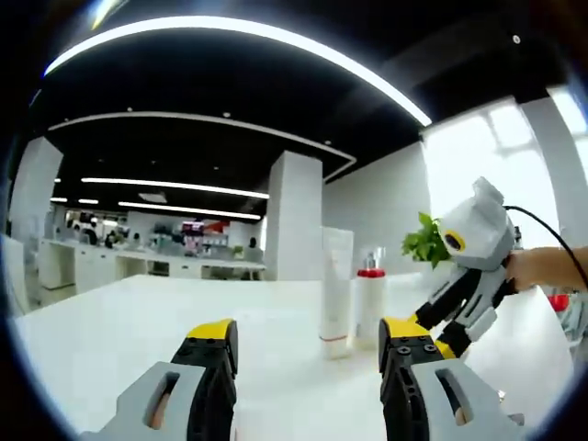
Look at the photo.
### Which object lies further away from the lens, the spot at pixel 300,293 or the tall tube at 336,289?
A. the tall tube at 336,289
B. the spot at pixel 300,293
B

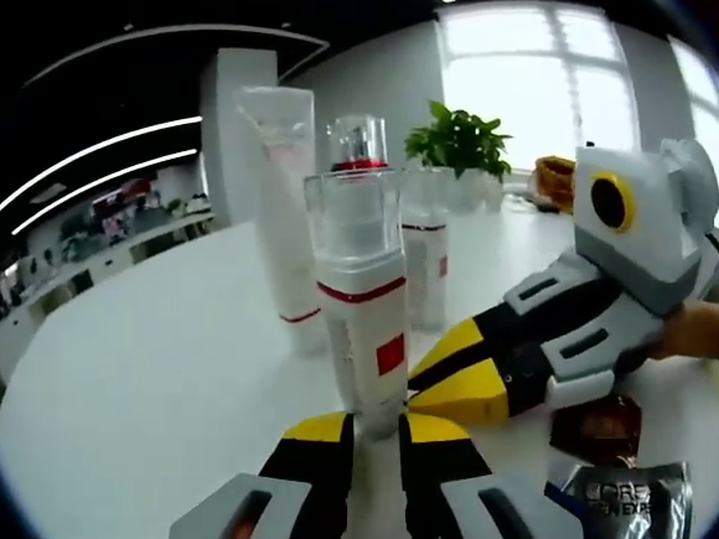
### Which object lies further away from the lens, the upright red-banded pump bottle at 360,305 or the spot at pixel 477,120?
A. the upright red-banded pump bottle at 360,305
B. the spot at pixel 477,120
B

